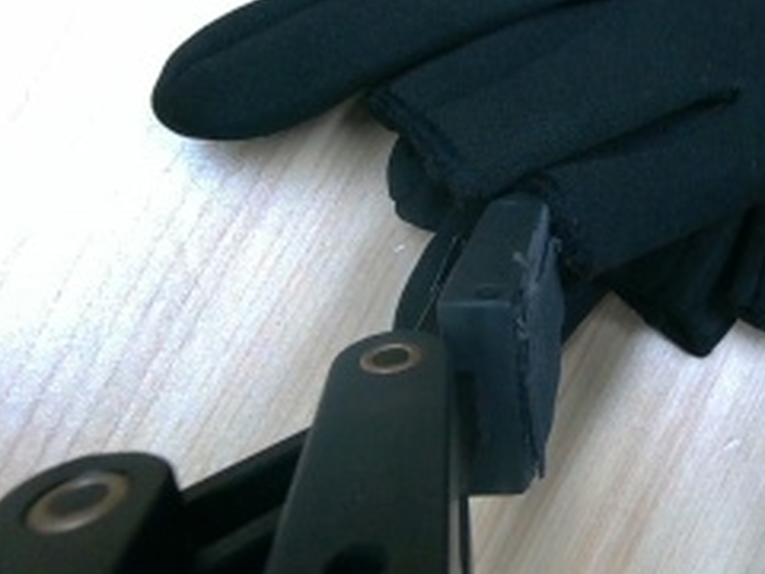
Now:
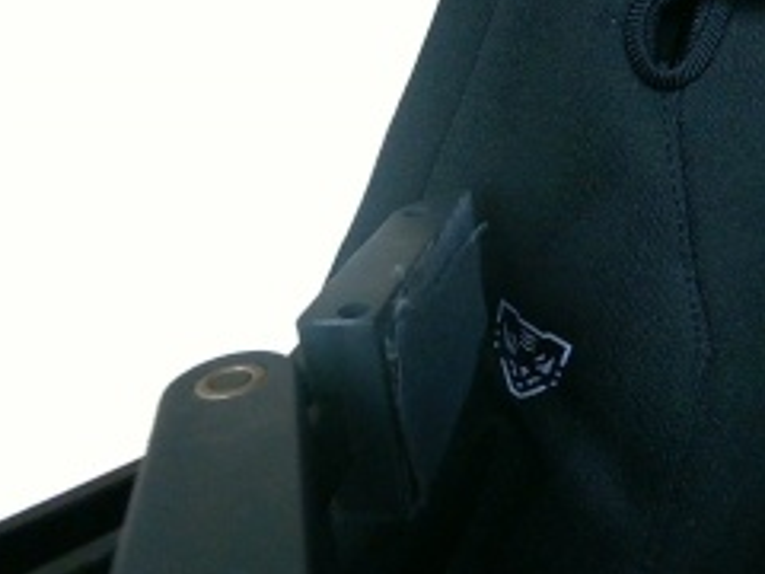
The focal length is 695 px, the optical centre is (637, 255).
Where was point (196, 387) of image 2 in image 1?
on the gripper
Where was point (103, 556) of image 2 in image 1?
on the gripper
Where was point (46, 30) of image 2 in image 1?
out of view
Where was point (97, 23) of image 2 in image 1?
out of view
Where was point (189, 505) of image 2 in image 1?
on the gripper
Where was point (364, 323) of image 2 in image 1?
on the gripper
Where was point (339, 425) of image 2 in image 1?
on the gripper
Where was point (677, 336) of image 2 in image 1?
out of view
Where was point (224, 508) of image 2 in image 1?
on the gripper
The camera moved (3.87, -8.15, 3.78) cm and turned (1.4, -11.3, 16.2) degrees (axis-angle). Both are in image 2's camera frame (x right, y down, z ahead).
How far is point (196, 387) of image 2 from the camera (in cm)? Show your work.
In image 1: it moves with the camera, so can't triangulate
Depth by eye: about 6.2 cm
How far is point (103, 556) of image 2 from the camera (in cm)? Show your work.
In image 1: it moves with the camera, so can't triangulate
Depth by eye: about 5.9 cm
